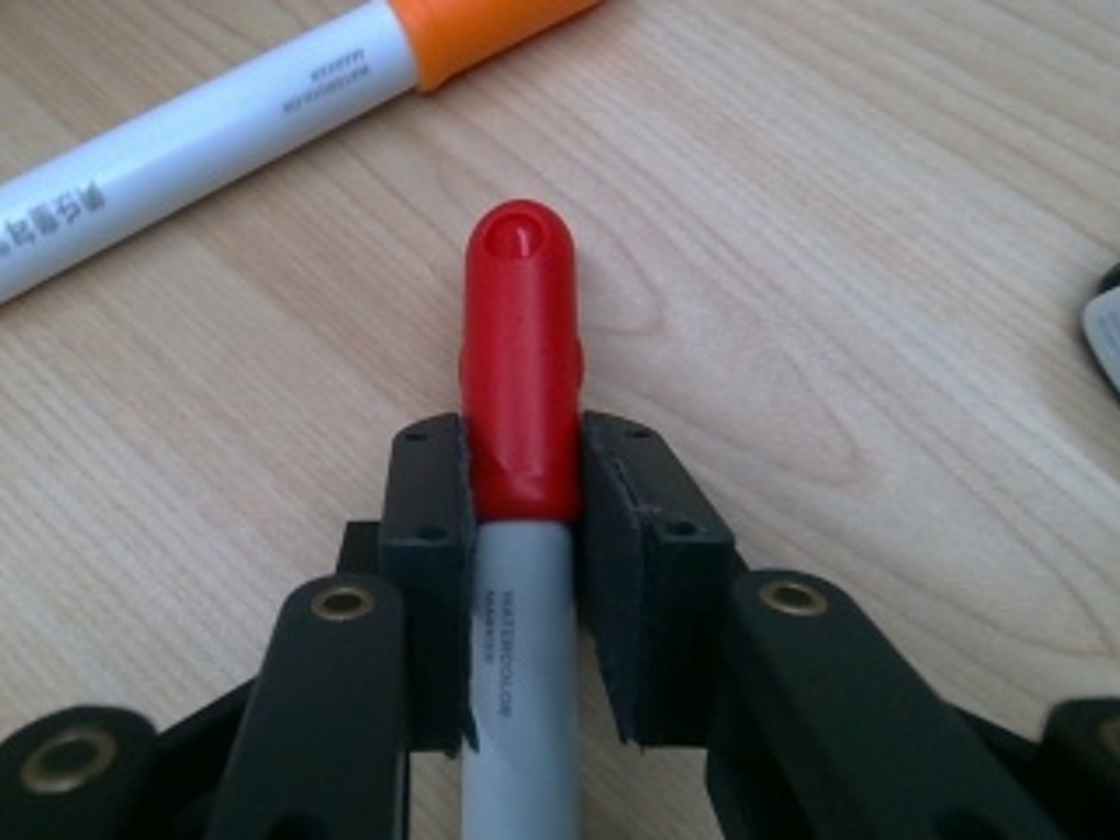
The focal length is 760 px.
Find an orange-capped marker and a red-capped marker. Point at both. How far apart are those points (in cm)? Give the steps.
Orange-capped marker: pixel (36, 225), depth: about 11.5 cm
Red-capped marker: pixel (519, 355), depth: about 9.0 cm
Difference in the image plane: about 7.4 cm
Depth difference = 11.5 - 9.0 = 2.5 cm
Straight-line distance = sqrt(difference in the image plane^2 + depth difference^2) = sqrt(7.4^2 + 2.5^2) = 7.8 cm
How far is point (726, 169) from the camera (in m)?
0.126
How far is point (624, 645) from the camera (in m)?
0.074
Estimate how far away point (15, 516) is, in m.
0.116
